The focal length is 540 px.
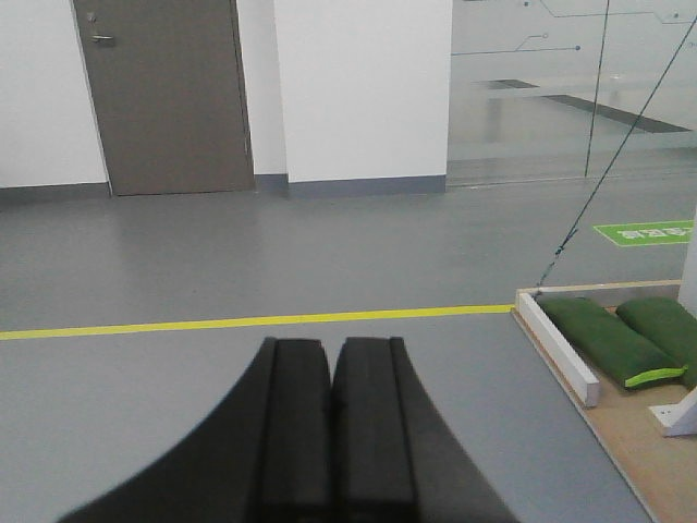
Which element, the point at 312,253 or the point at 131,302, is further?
the point at 312,253

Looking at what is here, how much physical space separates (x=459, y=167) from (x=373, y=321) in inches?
67.20

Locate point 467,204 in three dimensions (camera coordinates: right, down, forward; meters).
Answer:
(0.741, -0.189, 3.009)

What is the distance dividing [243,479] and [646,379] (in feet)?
5.404

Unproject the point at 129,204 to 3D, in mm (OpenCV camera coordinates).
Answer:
(-1266, -207, 3310)

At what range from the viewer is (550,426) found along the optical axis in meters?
1.377

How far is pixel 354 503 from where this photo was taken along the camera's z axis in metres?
0.079

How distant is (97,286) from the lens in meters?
2.262

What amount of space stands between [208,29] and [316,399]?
3322mm

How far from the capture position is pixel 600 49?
3111 mm

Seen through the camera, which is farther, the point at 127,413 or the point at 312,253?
the point at 312,253

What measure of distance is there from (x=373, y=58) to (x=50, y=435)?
7.723 feet

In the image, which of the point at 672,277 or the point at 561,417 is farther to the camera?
the point at 672,277

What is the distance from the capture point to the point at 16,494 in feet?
4.085

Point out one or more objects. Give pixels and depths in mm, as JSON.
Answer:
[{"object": "grey room door", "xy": [163, 92], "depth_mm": 3226}]

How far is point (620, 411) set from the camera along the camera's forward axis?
1.395 m

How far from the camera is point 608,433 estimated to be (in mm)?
1326

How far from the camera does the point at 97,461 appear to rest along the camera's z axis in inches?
52.57
